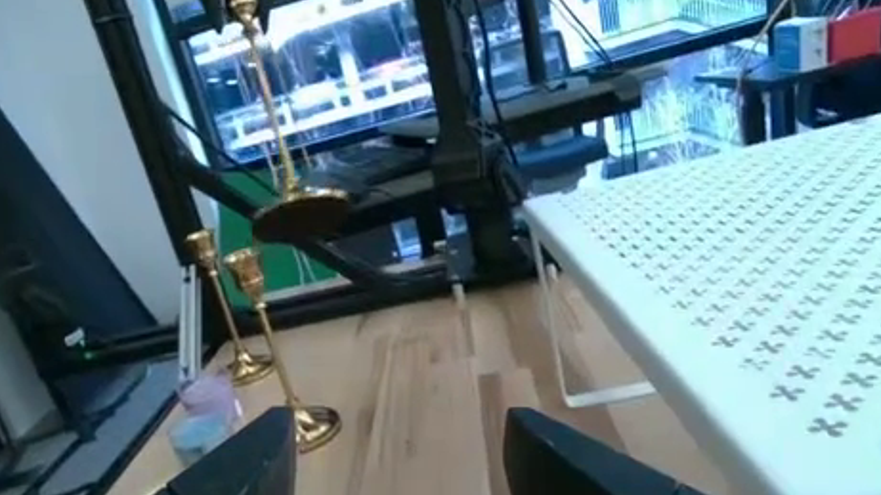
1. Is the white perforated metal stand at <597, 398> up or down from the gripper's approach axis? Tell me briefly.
Go down.
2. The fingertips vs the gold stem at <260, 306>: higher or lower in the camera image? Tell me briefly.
The fingertips are lower in the camera image.
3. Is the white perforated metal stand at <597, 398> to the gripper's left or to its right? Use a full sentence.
Aligning the TCP with the white perforated metal stand at <597, 398> requires a shift to the right.
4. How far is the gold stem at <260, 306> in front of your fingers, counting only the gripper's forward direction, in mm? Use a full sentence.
For the fingertips to be even with the gold stem at <260, 306>, the arm must advance 360 millimeters.
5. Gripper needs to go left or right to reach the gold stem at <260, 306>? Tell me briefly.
The gold stem at <260, 306> lies to the gripper's left.
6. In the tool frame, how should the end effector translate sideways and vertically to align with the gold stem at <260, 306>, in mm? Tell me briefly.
You'd move 82 millimeters left and 101 millimeters down.
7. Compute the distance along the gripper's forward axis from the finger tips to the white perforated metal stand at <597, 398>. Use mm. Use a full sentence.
Measured along the approach axis, the fingertips are short of the white perforated metal stand at <597, 398> by 311 millimeters.
